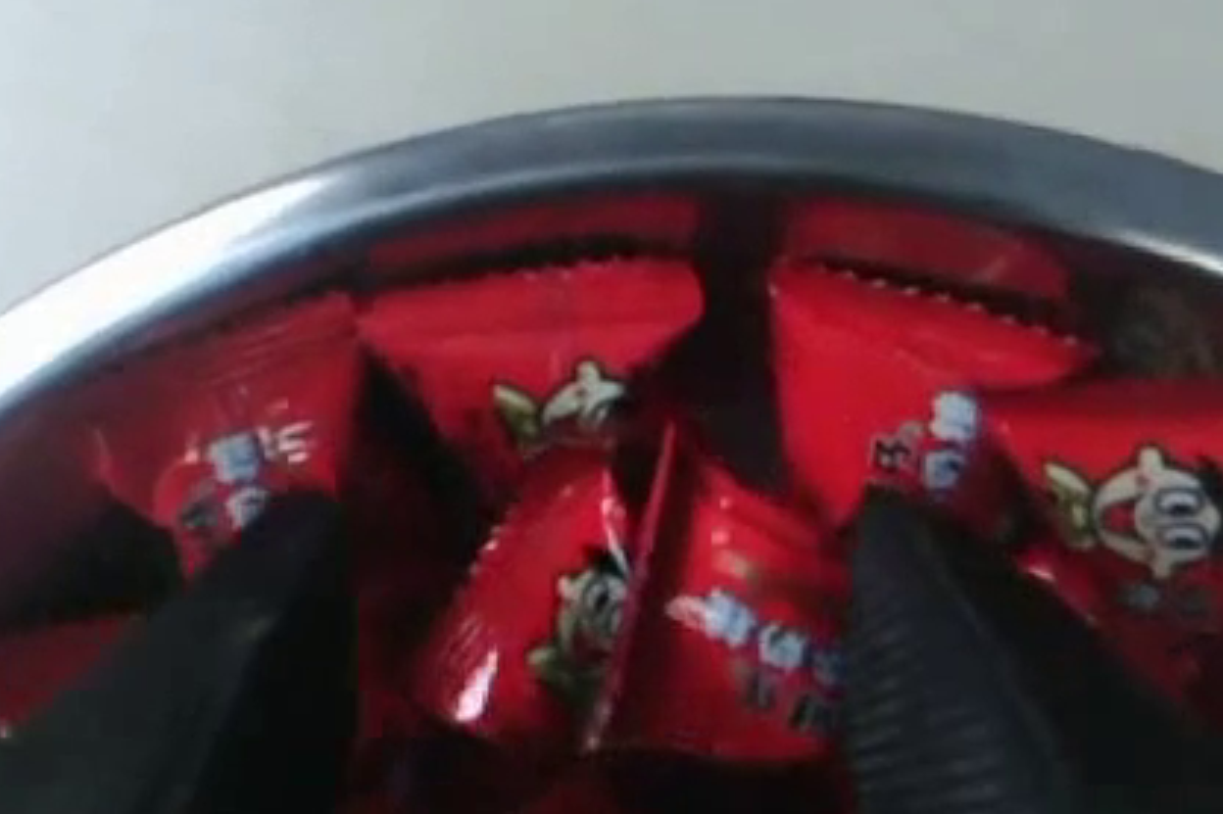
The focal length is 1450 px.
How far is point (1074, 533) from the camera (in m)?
0.130
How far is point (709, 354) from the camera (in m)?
0.137
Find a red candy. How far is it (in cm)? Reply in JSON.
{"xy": [521, 362], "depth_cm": 13.0}
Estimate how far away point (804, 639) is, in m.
0.126
